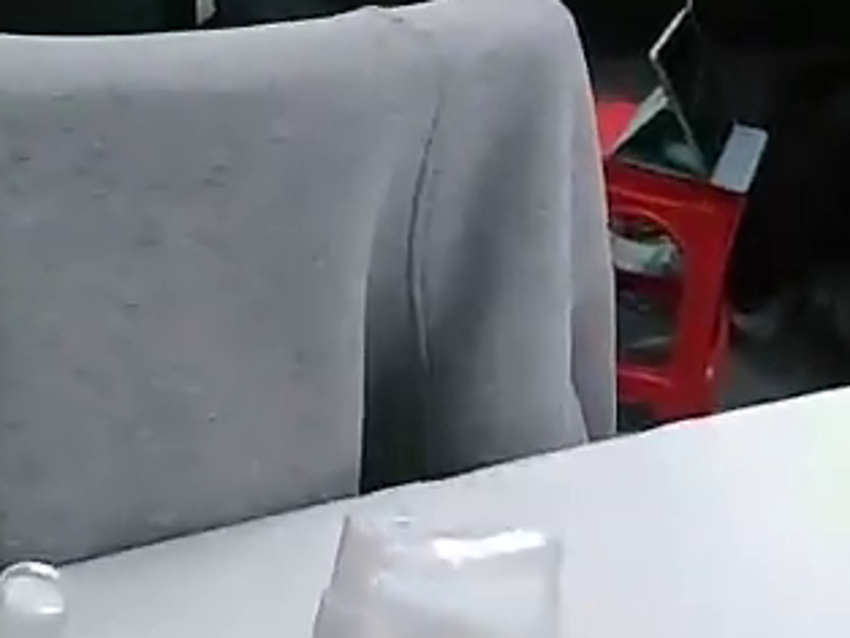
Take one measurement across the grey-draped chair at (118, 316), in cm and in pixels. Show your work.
Physical size ≈ 21.7 cm
Opposite edges: (104, 39), (130, 543)
Size in the image = sqrt((130 - 104)^2 + (543 - 39)^2) = 505 px
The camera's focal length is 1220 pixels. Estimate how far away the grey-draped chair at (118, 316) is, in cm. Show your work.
Depth = focal length * physical size / size in the image = 1220 * 21.7 / 505 = 52.4 cm
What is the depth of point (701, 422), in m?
0.659
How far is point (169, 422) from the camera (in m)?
0.544
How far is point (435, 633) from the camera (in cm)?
11.5
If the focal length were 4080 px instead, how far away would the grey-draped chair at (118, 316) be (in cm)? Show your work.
Depth = focal length * physical size / size in the image = 4080 * 21.7 / 505 = 175.3 cm
